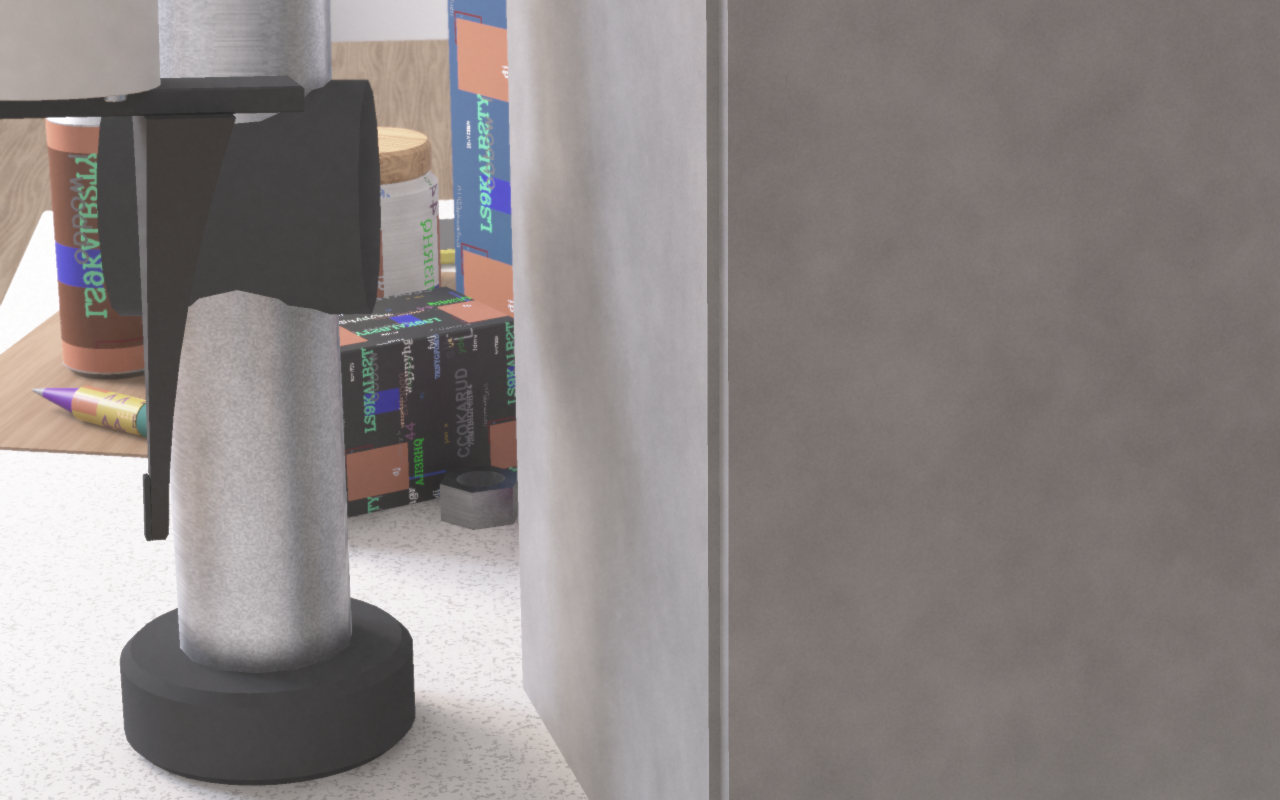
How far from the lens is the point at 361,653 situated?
1088 mm

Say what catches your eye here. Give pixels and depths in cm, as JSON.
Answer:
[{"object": "marker", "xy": [100, 407], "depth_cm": 143.3}]

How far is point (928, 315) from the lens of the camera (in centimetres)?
85.8

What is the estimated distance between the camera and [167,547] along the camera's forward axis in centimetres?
129.2

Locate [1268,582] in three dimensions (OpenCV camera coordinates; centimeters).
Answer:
(18.8, 5.5, 91.4)

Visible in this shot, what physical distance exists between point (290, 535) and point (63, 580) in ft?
0.756

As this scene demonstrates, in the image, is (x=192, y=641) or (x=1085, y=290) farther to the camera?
(x=192, y=641)

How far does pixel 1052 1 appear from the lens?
0.840 m

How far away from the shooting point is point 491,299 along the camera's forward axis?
1.582 metres

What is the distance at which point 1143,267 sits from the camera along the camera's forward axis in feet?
2.859

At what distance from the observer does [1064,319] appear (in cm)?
87.0

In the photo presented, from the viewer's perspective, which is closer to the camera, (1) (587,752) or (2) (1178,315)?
(2) (1178,315)

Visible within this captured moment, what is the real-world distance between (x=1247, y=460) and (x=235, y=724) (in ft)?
1.204

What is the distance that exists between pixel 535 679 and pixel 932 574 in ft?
0.897

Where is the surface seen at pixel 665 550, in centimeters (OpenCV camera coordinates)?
(0.8, 4.5, 91.9)

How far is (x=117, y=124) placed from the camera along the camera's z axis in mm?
1018

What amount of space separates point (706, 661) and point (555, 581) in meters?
0.195

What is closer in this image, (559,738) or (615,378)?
(615,378)
